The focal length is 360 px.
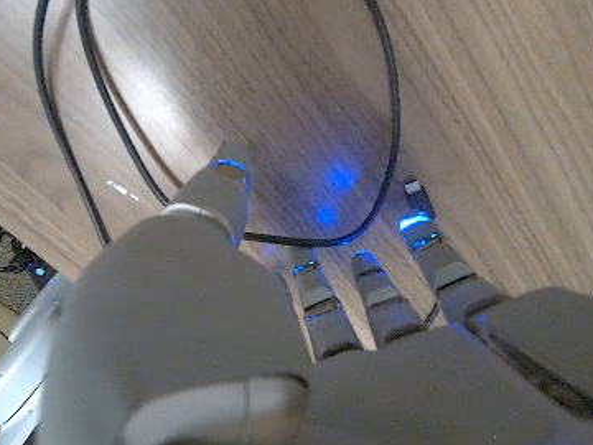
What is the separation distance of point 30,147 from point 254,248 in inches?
5.24

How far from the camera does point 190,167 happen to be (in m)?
0.203

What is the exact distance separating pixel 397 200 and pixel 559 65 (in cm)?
10.7

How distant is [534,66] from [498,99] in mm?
23

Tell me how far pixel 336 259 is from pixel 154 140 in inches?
5.08

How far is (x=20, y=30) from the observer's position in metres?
0.166

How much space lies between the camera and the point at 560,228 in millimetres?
271

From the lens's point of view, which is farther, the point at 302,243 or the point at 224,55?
the point at 302,243

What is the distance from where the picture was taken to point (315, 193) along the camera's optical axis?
0.735ft

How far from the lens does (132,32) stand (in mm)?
178

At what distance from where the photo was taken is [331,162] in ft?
0.724

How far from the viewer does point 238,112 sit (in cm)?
20.1

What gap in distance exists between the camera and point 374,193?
0.233m

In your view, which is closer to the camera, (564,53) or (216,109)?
(216,109)

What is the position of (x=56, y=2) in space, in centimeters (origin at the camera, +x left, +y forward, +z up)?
(11.3, 16.8, 9.5)

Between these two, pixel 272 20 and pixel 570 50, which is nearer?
pixel 272 20

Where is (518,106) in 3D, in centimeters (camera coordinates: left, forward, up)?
(-12.5, 23.7, 6.0)

